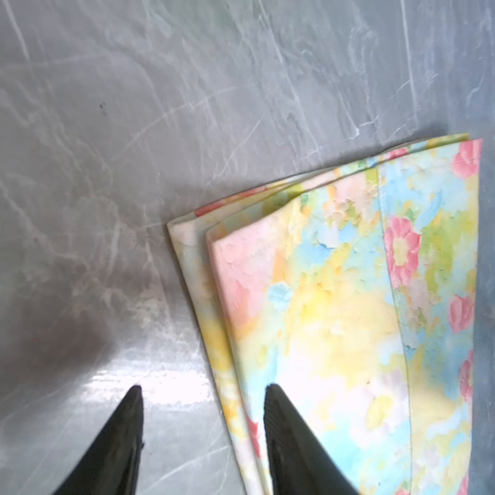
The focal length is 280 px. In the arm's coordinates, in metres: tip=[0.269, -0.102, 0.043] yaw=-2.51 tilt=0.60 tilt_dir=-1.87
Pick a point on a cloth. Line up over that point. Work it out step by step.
Cloth: at (294, 325)
Spot straight below the gripper: (166, 356)
Offset right in the picture ≈ 0.067 m
Offset up in the picture ≈ 0.005 m
Picture right, in the arm's axes = (cos(yaw), sin(yaw)) = (cos(-2.51), sin(-2.51)) = (-0.807, -0.590)
Picture up, in the arm's axes = (-sin(yaw), cos(yaw)) = (0.590, -0.807)
Move = offset right * picture right + offset up * picture up = 0.067 * (-0.807, -0.590) + 0.005 * (0.590, -0.807) = (-0.051, -0.044) m
Goal = tip + move = (0.269, -0.102) + (-0.051, -0.044) = (0.218, -0.146) m
Length of the move = sqrt((-0.051)^2 + (-0.044)^2) = 0.067 m
Lined up before the move (within 0.02 m)? 0.067 >= 0.02, so no
